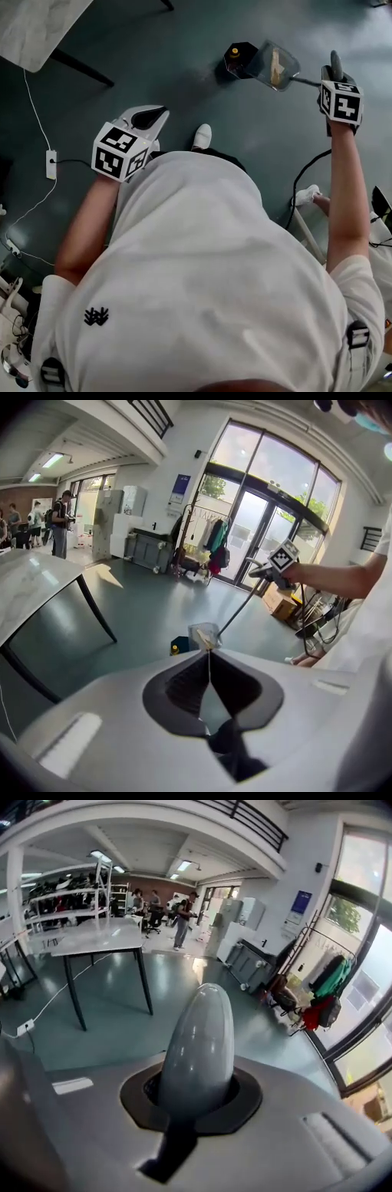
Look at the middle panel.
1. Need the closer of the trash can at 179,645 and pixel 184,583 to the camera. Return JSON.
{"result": "trash can at 179,645"}
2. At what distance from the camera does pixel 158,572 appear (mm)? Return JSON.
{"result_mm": 2278}
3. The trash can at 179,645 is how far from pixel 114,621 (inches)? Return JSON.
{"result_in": 29.9}
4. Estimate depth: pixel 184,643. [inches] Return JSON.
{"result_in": 34.8}
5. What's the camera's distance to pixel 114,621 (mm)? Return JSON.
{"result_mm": 1076}
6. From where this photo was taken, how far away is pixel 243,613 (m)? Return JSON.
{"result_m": 1.966}
